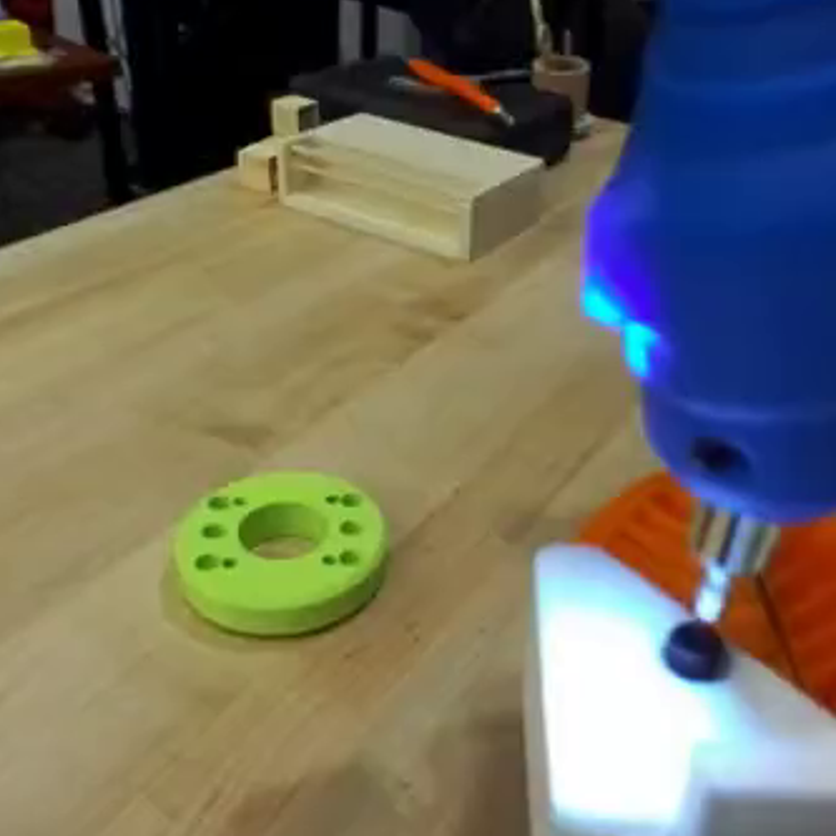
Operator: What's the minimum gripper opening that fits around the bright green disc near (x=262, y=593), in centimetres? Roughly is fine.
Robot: 9 cm
